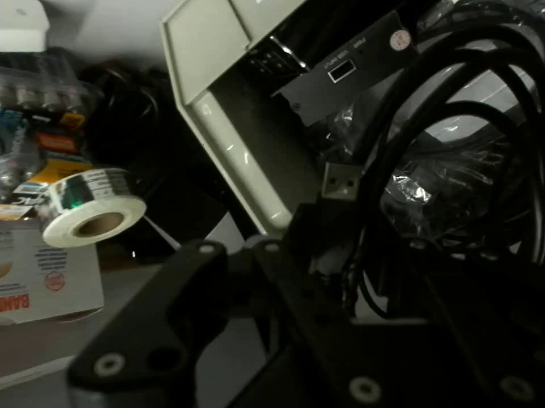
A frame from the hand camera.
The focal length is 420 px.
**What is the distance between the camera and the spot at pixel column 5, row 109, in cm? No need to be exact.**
23 cm

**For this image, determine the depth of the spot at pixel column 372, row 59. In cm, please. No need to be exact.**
23 cm

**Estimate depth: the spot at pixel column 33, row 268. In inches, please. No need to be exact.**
12 in

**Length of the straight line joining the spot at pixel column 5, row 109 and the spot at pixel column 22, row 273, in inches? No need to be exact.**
5 in

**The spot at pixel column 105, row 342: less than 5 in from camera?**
Yes

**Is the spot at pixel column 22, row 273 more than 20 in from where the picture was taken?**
No

